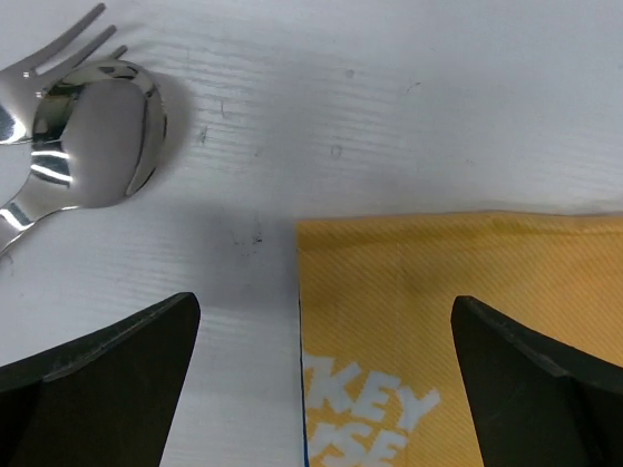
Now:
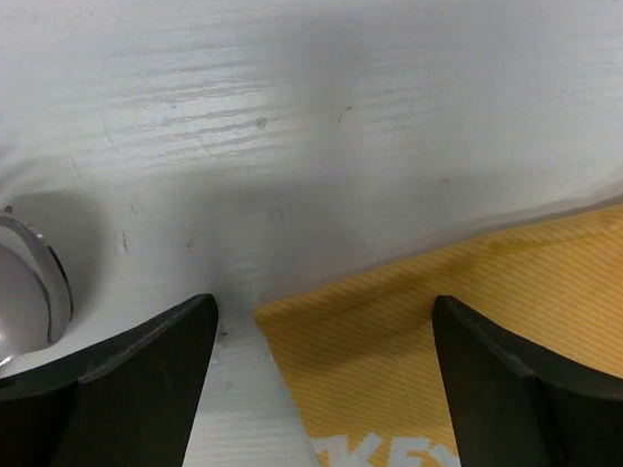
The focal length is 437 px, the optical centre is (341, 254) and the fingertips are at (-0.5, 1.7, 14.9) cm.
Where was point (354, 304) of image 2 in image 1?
[378, 241]
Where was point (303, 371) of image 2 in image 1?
[318, 289]
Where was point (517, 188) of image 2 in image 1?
[522, 184]
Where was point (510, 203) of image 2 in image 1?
[514, 194]
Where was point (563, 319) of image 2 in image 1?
[527, 300]
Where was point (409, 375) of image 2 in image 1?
[402, 317]
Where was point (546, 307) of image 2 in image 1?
[518, 287]
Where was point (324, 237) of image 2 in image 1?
[370, 180]
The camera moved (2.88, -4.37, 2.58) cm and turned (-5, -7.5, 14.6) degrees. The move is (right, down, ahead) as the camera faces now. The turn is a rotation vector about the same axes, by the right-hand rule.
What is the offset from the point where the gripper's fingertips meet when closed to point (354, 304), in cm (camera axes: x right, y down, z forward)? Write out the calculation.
Same point in image 1: (378, 241)
Lens distortion: small
Without the rotation = (378, 241) rotated by (5, 7.5, -14.6) degrees = (427, 186)
Shift in y = 186 - 304 = -118 px
Pixels from centre = 186 - 254 = -68 px
Depth = (focal length × move down - pixels from centre × move ahead) / shift = (437 × (-4.37) - (-68) × 2.58) / (-118) = (-1909.69 - (-175.44)) / (-118) = -1734.25 / (-118) = 14.7 cm
Right of the camera = (x - centre x) × depth / focal length = (354 - 341) × 14.7 / 437 = 0.4 cm
Down from the camera = (y - centre y) × depth / focal length = (304 - 254) × 14.7 / 437 = 1.7 cm
Offset = (right, down, depth) - fingertips = (0.4, 1.7, 14.7) - (-0.5, 1.7, 14.9) = (0.9, 0.0, -0.2) cm
Between the fingers? yes
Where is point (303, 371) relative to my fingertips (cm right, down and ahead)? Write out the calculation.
Same point in image 1: (318, 289)
Lens distortion: small
Without the rotation = (318, 289) rotated by (5, 7.5, -14.6) degrees = (379, 249)
Shift in y = 249 - 371 = -122 px
Pixels from centre = 249 - 254 = -5 px
Depth = (focal length × move down - pixels from centre × move ahead) / shift = (437 × (-4.37) - (-5) × 2.58) / (-122) = (-1909.69 - (-12.9)) / (-122) = -1896.79 / (-122) = 15.5 cm
Right of the camera = (x - centre x) × depth / focal length = (303 - 341) × 15.5 / 437 = -1.3 cm
Down from the camera = (y - centre y) × depth / focal length = (371 - 254) × 15.5 / 437 = 4.1 cm
Offset = (right, down, depth) - fingertips = (-1.3, 4.1, 15.5) - (-0.5, 1.7, 14.9) = (-0.8, 2.4, 0.6) cm
Between the fingers? no
